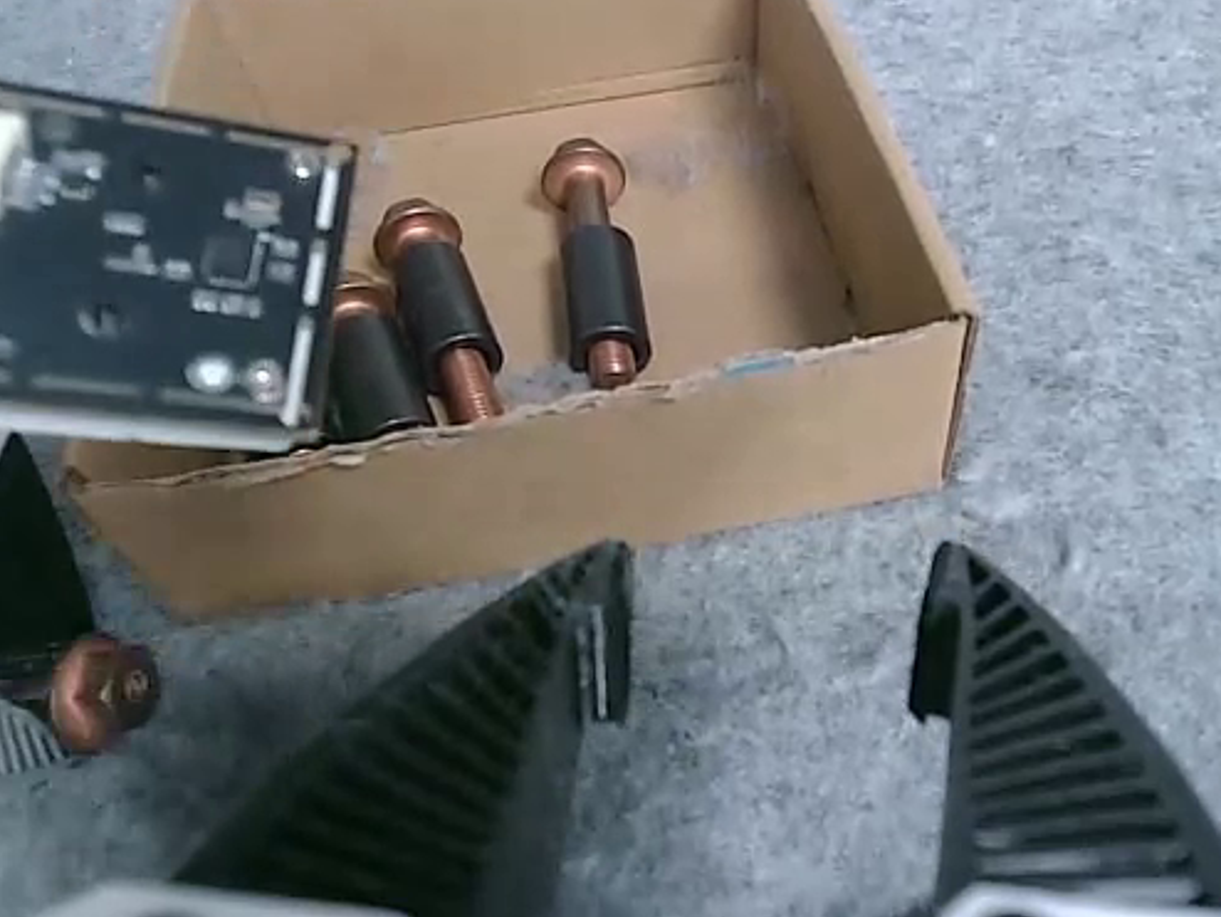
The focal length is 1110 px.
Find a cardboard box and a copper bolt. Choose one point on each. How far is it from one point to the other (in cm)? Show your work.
Cardboard box: at (809, 300), depth ≈ 26.9 cm
Copper bolt: at (105, 690), depth ≈ 19.3 cm
Offset in the image plane ≈ 14.7 cm
Depth offset = 26.9 - 19.3 = 7.6 cm
Distance = sqrt(offset in the image plane^2 + depth offset^2) = sqrt(14.7^2 + 7.6^2) = 16.5 cm
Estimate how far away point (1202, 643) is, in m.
0.21
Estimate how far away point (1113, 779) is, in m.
0.09
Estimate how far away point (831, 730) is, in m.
0.20
